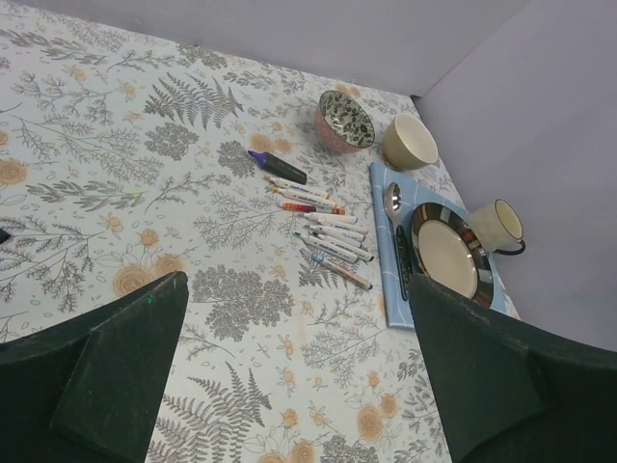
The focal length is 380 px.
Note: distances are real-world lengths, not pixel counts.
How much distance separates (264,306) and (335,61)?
52.9 cm

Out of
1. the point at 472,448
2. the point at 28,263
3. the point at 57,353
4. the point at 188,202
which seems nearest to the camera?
the point at 57,353

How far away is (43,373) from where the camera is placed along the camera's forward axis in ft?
0.22

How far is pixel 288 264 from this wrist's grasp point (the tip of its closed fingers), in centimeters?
35.5

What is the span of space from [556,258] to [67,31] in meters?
0.92

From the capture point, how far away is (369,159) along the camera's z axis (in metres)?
0.72

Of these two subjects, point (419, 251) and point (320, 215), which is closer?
point (320, 215)

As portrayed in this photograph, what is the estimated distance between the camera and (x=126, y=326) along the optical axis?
99 mm

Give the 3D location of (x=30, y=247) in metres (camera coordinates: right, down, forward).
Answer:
(-0.250, 0.011, 0.345)

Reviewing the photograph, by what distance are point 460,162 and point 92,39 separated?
78.1 centimetres

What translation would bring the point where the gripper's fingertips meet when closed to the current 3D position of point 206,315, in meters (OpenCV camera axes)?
(-0.101, 0.070, 0.262)

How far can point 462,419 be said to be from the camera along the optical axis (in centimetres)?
10.1

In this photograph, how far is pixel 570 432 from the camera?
6.3cm

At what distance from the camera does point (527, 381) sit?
2.84 inches

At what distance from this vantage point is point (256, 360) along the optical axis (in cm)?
42.1

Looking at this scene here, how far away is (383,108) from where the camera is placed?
0.83m

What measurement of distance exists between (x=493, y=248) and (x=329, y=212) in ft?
1.29

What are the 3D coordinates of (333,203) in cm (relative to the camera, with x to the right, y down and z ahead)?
(5.0, -5.0, 58.9)

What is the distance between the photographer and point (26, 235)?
34.7 cm

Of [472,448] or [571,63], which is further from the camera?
[571,63]

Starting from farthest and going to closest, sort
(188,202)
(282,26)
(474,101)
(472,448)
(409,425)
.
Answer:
(474,101) > (282,26) > (409,425) > (188,202) > (472,448)

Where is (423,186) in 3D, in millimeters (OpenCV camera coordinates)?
(243, -96, 748)

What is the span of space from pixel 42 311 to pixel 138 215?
0.437ft

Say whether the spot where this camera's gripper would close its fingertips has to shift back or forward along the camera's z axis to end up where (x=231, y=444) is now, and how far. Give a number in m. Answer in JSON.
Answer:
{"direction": "forward", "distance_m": 0.219}

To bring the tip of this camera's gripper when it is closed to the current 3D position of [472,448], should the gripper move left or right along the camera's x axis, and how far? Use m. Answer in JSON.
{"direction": "right", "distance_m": 0.045}

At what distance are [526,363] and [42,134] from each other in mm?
471

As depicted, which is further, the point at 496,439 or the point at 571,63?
the point at 571,63
